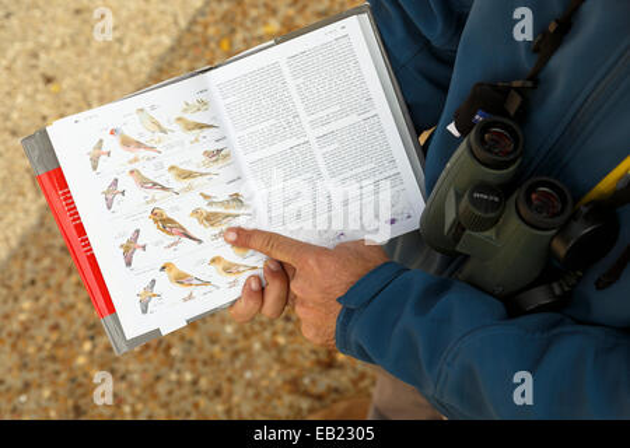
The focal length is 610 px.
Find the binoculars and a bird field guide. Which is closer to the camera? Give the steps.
Binoculars: pixel (494, 212), depth ≈ 44.0 cm
Bird field guide: pixel (230, 171), depth ≈ 57.3 cm
Compare the depths: 44.0 < 57.3
Answer: binoculars
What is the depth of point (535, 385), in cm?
43.1
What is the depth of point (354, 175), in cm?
57.8
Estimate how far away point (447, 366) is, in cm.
45.6
